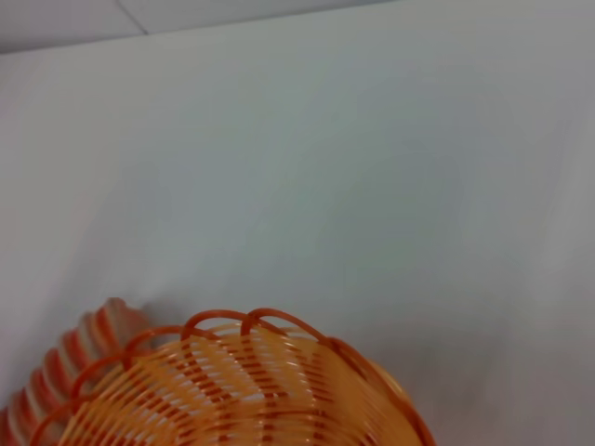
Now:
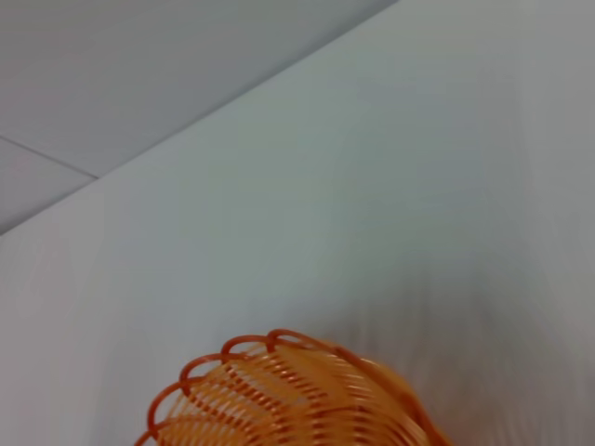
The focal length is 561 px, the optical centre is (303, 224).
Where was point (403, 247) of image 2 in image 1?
[430, 206]
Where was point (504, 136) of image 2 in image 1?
[558, 143]
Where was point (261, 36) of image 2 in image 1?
out of view
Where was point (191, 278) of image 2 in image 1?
[217, 163]
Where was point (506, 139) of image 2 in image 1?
[558, 147]
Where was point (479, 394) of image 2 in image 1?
[453, 345]
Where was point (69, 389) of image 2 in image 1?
[64, 220]
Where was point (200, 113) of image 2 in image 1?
[275, 13]
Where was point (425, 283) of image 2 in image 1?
[439, 243]
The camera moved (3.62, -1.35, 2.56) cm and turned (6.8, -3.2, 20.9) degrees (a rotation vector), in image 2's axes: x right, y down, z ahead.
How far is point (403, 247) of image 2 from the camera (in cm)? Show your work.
Match in image 1: (430, 206)
Lens distortion: small
With the camera's turn undone = (430, 206) rotated by (-6.8, 3.2, -20.9) degrees = (460, 221)
Parallax in x = 460 − 403 = 57 px
Pixels from centre = 460 − 303 = 157 px
Depth = (focal length × move right − pixels from centre × move ahead) / parallax = (561 × 3.62 − 157 × 2.56) / 57 = (2030.82 − 401.92) / 57 = 1628.9 / 57 = 28.6 cm
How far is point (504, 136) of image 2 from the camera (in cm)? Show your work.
Match in image 1: (558, 143)
Lens distortion: small
With the camera's turn undone = (558, 143) rotated by (-6.8, 3.2, -20.9) degrees = (556, 116)
Parallax in x = 556 − 504 = 52 px
Pixels from centre = 556 − 303 = 253 px
Depth = (focal length × move right − pixels from centre × move ahead) / parallax = (561 × 3.62 − 253 × 2.56) / 52 = (2030.82 − 647.68) / 52 = 1383.14 / 52 = 26.6 cm
